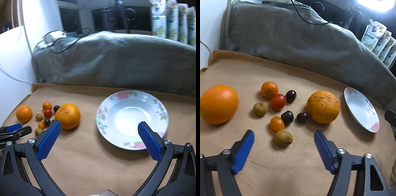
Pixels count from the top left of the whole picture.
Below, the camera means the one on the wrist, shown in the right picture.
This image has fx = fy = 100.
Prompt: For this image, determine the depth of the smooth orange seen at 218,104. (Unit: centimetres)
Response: 13.0 centimetres

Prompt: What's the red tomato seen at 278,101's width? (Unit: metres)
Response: 0.029 metres

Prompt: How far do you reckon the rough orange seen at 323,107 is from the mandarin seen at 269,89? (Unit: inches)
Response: 4.3 inches

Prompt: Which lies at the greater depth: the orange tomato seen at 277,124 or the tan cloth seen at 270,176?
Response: the orange tomato

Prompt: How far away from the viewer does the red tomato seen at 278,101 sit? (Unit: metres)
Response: 0.196 metres

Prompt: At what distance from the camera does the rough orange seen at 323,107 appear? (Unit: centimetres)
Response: 18.0 centimetres

